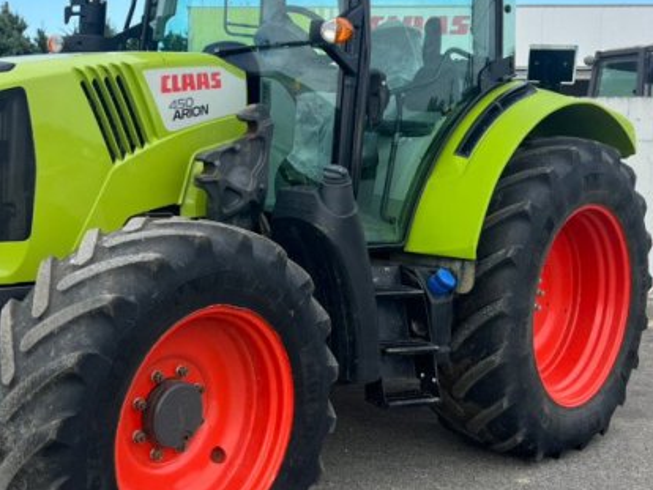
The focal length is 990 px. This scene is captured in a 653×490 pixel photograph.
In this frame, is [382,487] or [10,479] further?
[382,487]

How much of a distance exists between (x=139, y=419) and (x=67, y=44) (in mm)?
1984

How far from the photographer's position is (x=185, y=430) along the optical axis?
304 cm

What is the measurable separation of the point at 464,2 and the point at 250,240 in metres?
2.01

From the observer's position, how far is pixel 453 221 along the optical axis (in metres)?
4.05

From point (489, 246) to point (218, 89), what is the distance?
4.34 feet

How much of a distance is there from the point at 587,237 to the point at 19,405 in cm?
316

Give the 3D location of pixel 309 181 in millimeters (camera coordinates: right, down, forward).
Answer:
(-68, -252, 3928)

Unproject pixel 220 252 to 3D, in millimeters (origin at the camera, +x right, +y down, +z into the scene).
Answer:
(-316, 23, 2909)

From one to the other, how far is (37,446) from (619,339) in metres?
3.19

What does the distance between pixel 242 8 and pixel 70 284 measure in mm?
1785

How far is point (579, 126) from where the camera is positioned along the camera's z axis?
510 centimetres

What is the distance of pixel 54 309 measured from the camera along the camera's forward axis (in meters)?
2.66

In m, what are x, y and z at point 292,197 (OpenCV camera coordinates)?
(-0.13, -0.18, 3.66)

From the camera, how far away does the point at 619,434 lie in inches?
193

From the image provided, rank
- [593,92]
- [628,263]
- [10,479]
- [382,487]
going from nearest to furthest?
1. [10,479]
2. [382,487]
3. [628,263]
4. [593,92]

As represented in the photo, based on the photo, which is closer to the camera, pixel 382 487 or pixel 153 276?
pixel 153 276

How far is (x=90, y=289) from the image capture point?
2675 millimetres

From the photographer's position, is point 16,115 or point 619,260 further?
point 619,260

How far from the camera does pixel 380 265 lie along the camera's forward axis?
412 cm

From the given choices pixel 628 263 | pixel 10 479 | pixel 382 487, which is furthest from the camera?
pixel 628 263

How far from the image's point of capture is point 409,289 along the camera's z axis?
13.2ft

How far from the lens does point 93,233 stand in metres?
2.85
